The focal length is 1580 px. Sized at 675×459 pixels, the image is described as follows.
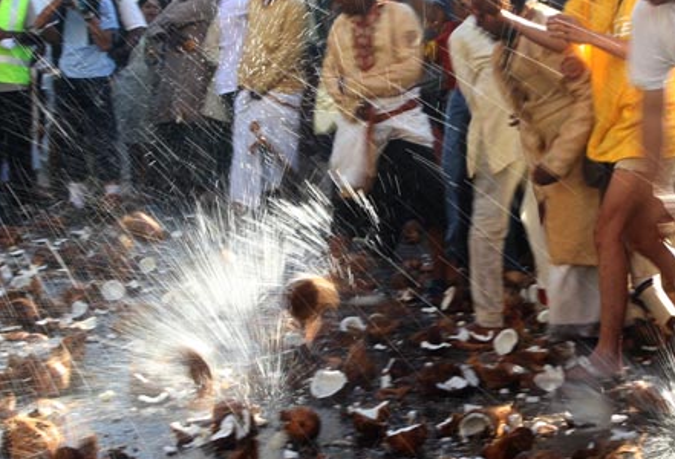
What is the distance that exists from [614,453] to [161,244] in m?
5.67

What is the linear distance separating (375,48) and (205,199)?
4406 mm

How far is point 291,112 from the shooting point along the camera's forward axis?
31.8 feet

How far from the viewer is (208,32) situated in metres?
11.5

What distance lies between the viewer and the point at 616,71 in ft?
20.6

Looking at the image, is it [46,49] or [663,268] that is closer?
[663,268]

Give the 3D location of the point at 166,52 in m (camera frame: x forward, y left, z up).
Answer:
(12.05, 1.30, 1.34)

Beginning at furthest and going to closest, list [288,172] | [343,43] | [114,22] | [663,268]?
[114,22]
[288,172]
[343,43]
[663,268]

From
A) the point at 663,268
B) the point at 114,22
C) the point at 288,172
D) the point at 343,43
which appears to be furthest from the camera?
the point at 114,22

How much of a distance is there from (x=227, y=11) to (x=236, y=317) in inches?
138

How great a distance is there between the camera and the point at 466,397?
6.09 meters

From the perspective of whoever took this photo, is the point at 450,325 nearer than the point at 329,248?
Yes

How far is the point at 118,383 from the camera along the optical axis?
655cm

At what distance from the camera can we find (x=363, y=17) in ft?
25.6

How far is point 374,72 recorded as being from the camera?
7806 millimetres

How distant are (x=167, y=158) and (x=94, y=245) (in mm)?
2381

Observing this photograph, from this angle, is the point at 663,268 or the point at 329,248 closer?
the point at 663,268

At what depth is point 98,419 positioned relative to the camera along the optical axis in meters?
5.95

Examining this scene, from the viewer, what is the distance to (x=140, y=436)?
223 inches

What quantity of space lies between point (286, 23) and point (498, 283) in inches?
118

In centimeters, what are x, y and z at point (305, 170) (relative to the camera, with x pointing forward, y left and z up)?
(971, 20, 36)

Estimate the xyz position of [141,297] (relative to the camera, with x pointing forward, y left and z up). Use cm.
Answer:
(853, 105, -37)

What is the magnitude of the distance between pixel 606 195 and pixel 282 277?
2.44m
